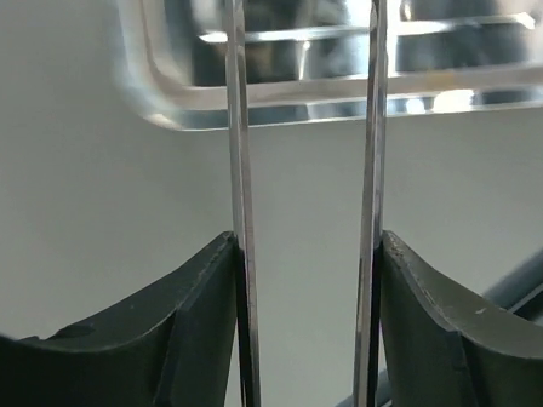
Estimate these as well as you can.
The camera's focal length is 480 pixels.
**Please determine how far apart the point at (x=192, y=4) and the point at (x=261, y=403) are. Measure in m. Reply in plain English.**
Just about 0.235 metres.

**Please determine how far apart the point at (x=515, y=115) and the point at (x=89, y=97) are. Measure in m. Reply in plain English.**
Just about 0.224 metres.

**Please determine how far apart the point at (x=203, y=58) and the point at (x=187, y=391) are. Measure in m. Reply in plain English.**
Just about 0.176 metres.

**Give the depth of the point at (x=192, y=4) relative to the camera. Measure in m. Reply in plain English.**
Roughly 0.222 metres from the viewpoint.

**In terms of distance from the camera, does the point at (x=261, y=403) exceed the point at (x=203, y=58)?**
Yes.

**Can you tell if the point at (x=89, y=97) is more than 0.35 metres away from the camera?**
No.

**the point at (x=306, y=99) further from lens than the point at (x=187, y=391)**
Yes.

